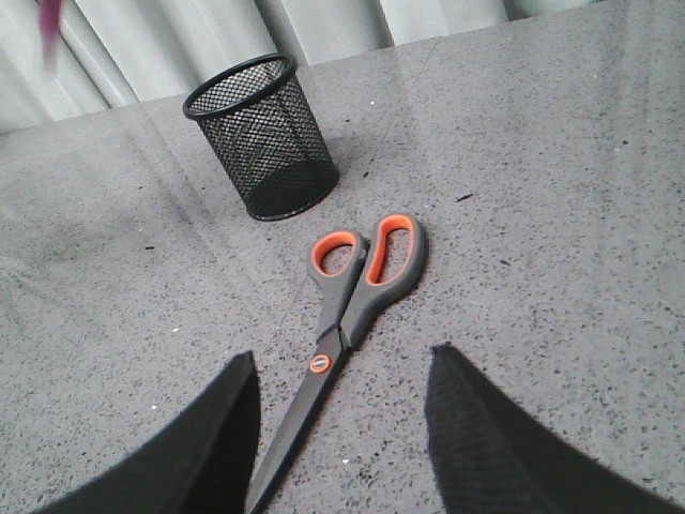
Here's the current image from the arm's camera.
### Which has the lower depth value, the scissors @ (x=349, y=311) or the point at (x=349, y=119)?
The scissors @ (x=349, y=311).

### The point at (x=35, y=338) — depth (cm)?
Approximately 39.2 centimeters.

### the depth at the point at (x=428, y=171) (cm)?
Approximately 38.8 centimeters.

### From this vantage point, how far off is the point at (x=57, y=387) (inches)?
Approximately 13.4 inches.

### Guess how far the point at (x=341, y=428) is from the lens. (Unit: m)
Approximately 0.241 meters.

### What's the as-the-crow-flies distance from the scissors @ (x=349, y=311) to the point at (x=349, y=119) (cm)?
Approximately 27.3 centimeters.

